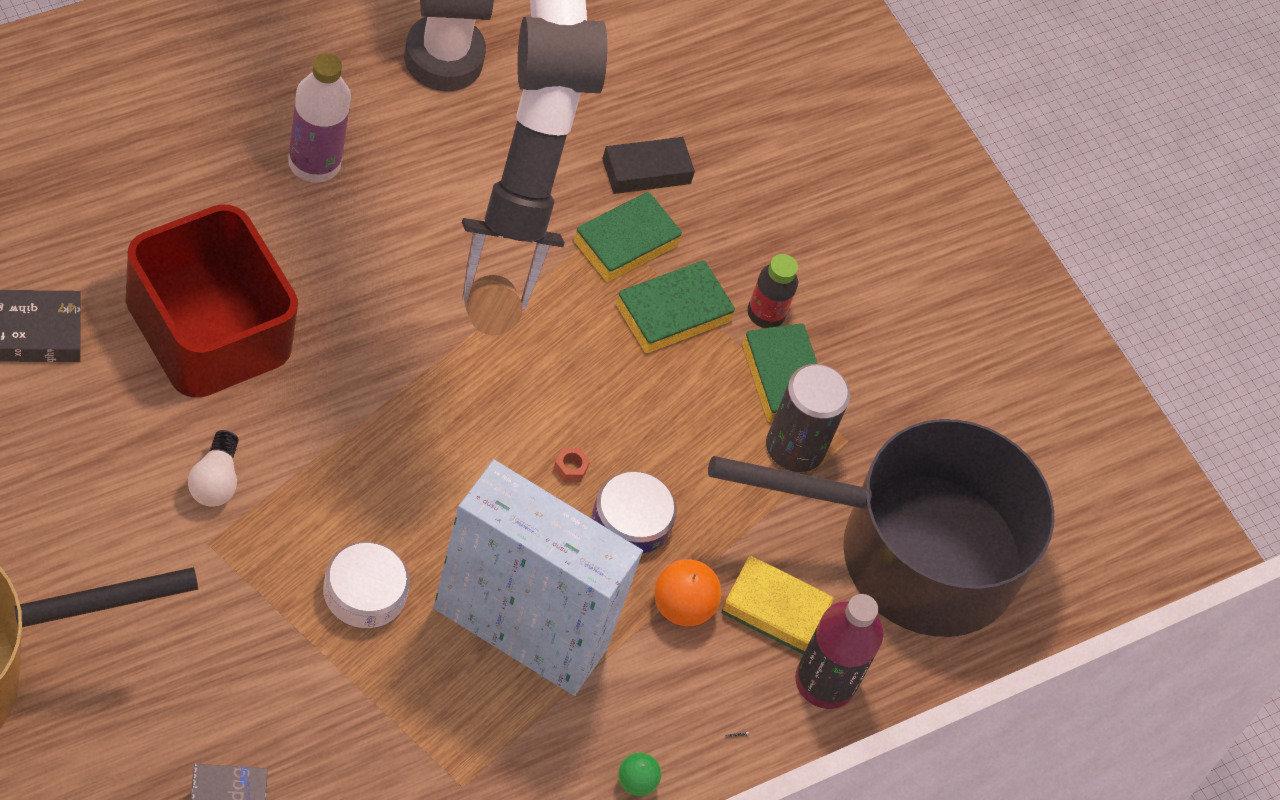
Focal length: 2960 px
The bottle at (320,121) lies at roughly 3.16 metres from the camera.
The surface at (129,304) lies at roughly 3.11 metres from the camera.
The can at (636,509) lies at roughly 3.06 metres from the camera.
